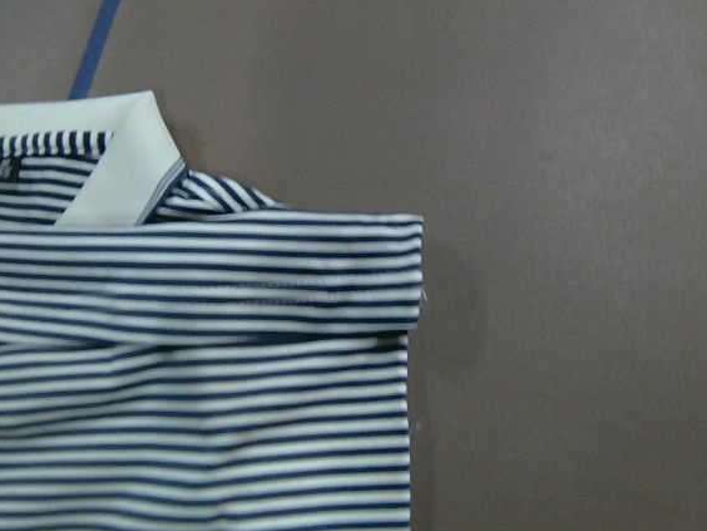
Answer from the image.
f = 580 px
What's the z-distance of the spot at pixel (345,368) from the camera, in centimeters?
About 22.2 cm
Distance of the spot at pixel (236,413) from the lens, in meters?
About 0.219 m
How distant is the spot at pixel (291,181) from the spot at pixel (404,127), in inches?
About 2.1 in
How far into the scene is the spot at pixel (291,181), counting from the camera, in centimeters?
About 25.1 cm
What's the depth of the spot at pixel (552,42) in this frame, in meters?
About 0.251 m
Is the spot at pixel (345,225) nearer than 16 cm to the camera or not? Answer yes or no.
No
